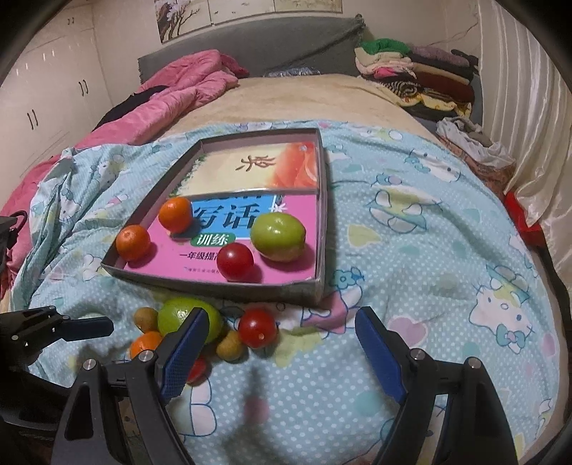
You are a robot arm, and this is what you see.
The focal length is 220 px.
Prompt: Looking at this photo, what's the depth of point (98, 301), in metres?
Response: 0.162 metres

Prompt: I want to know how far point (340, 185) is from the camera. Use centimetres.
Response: 25.8 centimetres

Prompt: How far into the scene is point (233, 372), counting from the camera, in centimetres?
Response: 14.5 centimetres

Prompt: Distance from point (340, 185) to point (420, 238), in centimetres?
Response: 11.7 centimetres

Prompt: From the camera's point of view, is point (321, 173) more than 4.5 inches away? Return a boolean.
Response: True

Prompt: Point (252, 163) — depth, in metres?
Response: 0.296 metres

